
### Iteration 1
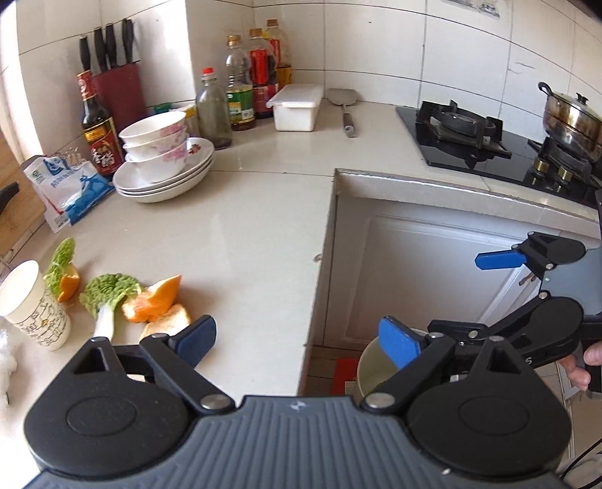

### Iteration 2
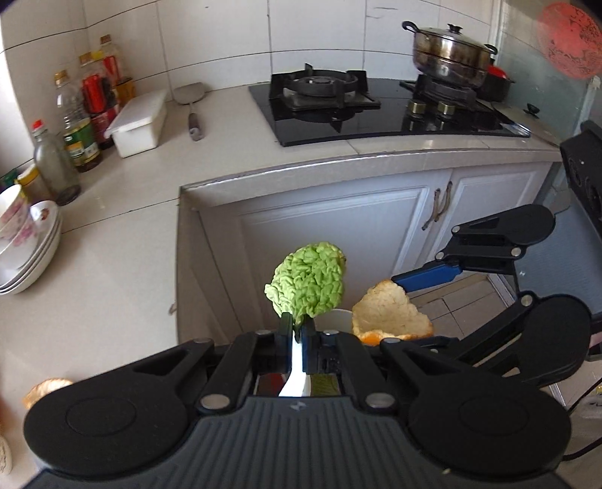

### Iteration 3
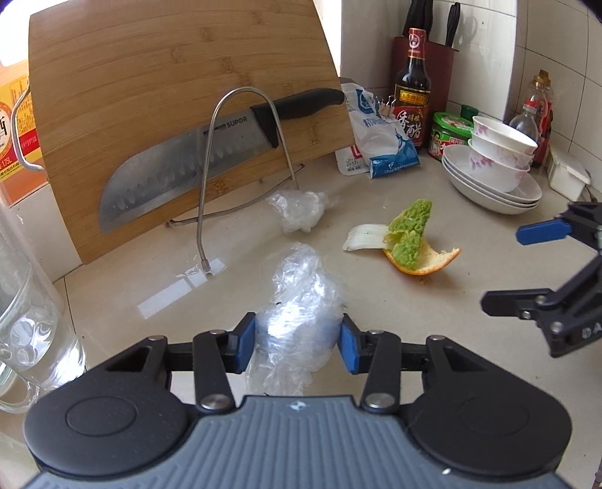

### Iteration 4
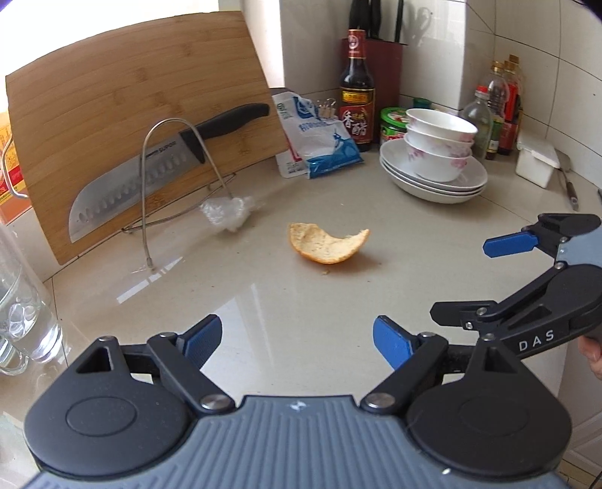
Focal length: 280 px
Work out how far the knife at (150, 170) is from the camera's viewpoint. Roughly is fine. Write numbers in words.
twenty-eight centimetres
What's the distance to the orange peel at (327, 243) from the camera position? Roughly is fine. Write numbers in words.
thirty-one centimetres
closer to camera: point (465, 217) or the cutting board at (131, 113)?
the cutting board at (131, 113)
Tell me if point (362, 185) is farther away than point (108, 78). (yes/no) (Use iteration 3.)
yes
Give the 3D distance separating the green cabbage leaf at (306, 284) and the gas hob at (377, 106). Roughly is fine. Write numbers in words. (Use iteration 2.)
sixty centimetres
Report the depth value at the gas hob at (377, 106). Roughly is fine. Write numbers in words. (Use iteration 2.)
fifty-nine centimetres
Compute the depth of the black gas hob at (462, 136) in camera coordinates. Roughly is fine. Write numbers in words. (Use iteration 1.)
fifty-seven centimetres
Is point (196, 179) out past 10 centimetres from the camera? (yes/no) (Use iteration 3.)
yes
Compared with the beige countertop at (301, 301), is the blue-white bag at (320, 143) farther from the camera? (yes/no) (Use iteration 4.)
yes
